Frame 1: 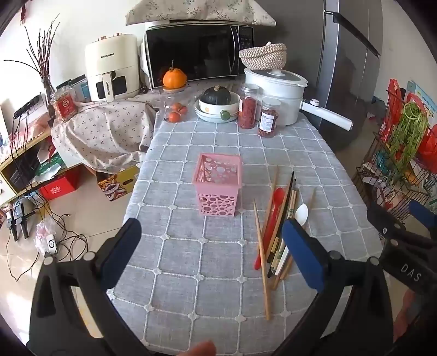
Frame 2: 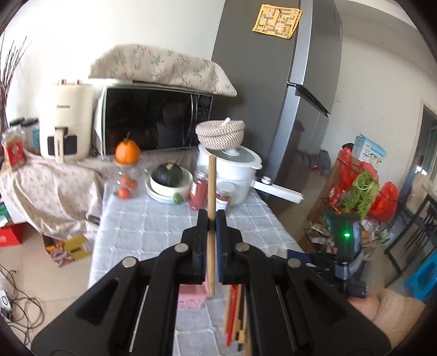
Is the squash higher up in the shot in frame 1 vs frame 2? Yes
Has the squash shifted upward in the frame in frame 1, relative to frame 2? Yes
